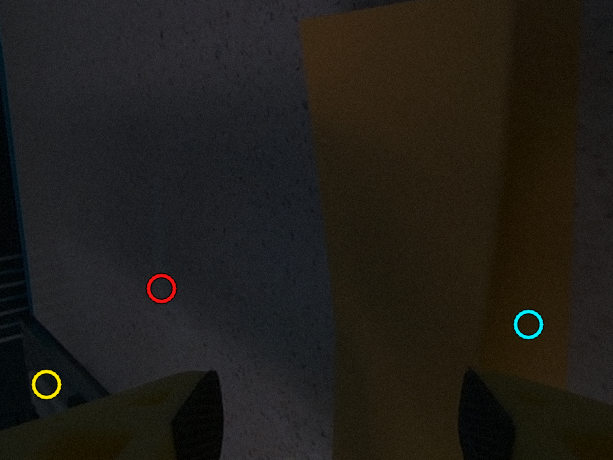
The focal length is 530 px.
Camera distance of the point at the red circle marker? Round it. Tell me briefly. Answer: Maybe 0.37 m.
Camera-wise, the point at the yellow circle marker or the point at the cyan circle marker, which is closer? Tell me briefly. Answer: The point at the cyan circle marker is closer.
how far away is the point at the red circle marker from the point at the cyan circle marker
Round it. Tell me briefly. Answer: It's about 0.27 m.
